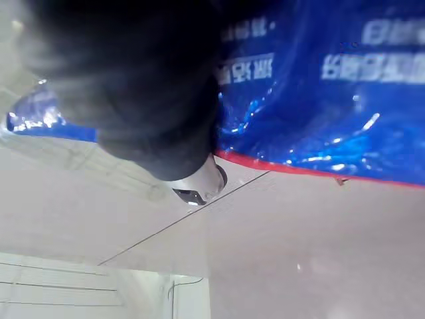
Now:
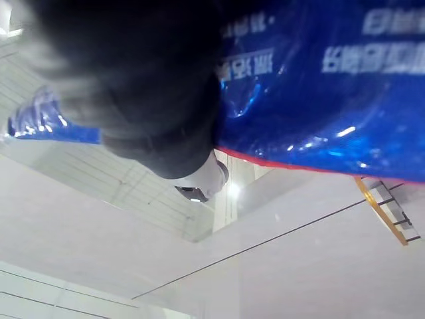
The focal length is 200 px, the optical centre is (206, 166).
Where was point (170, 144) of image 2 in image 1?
on the gripper
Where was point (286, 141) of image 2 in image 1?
on the gripper
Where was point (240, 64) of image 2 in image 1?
moved
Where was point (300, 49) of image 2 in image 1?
on the gripper
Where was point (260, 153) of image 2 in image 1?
on the gripper
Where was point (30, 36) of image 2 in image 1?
on the gripper
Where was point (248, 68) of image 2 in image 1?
moved
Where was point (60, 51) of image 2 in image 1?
on the gripper
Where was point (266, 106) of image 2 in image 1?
on the gripper
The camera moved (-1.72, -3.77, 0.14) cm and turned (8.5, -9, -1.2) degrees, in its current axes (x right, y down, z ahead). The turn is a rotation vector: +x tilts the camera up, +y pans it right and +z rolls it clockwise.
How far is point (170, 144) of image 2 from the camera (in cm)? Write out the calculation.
Same point in image 1: it moves with the camera, so can't triangulate
Depth by eye ≈ 6.9 cm
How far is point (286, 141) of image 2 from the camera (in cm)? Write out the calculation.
Same point in image 1: it moves with the camera, so can't triangulate
Depth by eye ≈ 6.8 cm
